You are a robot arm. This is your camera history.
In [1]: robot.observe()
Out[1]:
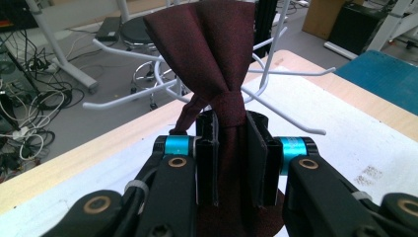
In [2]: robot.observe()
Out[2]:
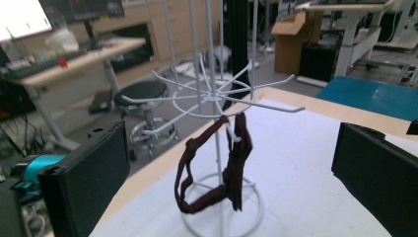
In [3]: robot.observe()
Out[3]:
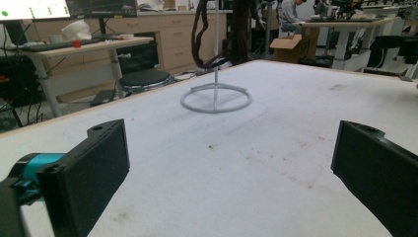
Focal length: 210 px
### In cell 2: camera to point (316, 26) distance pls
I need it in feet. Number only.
7.1

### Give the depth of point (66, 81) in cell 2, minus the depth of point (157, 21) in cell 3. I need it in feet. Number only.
-3.3

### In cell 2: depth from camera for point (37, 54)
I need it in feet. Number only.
4.4

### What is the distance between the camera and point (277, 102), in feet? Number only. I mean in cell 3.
1.3

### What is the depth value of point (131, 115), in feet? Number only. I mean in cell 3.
1.2

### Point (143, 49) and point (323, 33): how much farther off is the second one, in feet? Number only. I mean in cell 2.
1.4

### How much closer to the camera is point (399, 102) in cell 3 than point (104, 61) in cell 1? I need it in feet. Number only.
4.5

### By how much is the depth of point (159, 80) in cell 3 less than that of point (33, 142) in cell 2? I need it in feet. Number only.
1.2

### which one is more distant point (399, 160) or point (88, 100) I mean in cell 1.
point (88, 100)

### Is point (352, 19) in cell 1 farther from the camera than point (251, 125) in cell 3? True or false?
true

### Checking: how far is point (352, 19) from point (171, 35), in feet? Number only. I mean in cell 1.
7.0

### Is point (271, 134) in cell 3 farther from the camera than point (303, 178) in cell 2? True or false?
false

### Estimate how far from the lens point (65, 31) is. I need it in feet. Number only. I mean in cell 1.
6.8

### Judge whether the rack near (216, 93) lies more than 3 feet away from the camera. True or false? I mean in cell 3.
false

